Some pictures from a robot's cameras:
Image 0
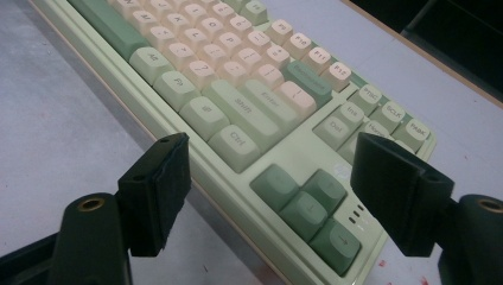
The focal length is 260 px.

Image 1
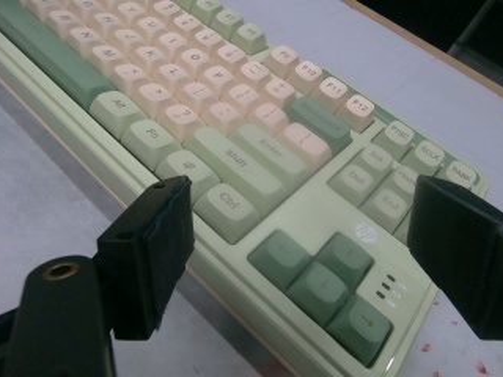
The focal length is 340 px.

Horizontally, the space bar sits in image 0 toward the left.
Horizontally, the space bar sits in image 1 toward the left.
